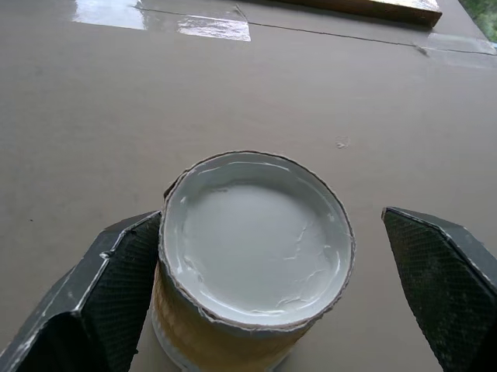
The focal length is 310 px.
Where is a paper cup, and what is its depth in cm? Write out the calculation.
Location: (258, 243)
Endpoints: (159, 254), (350, 271)
Apparent size = √((350 - 159)² + (271 - 254)²) = 192 px
True size ≈ 5.4 cm
Depth = focal length · true size / apparent size = 310 · 5.4 / 192 = 8.7 cm
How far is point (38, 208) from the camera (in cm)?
15.0
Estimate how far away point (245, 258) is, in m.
0.085
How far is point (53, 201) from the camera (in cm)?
15.4
